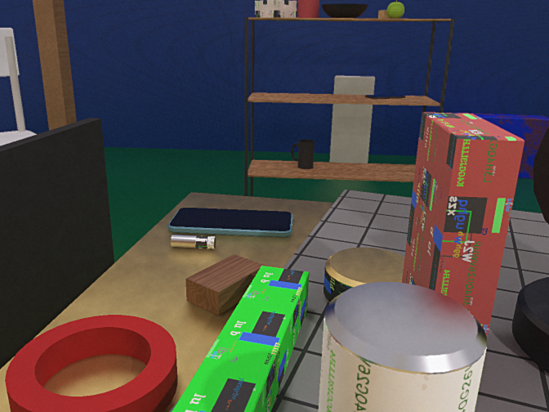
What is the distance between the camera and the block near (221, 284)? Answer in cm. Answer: 44.1
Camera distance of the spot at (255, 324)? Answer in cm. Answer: 35.5
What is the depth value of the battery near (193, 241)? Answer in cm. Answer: 56.3
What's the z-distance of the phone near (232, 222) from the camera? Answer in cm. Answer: 62.7
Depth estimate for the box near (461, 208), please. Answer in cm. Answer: 29.6
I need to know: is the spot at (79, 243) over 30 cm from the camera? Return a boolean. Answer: true
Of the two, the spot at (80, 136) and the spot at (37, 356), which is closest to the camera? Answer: spot at (37, 356)
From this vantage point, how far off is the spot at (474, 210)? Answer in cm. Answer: 29.6
